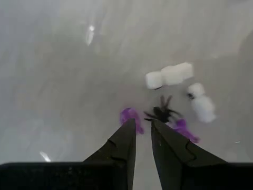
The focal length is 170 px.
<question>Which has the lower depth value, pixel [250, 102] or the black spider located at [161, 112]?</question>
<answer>The black spider located at [161, 112]</answer>
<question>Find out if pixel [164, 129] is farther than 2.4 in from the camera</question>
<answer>Yes</answer>
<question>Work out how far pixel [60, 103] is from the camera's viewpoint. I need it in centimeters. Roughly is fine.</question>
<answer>11 cm</answer>
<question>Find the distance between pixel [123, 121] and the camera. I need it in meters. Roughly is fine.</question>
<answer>0.13 m</answer>
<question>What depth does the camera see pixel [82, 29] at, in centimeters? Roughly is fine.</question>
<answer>10 cm</answer>
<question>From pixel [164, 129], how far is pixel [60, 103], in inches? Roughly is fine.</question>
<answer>3 in</answer>
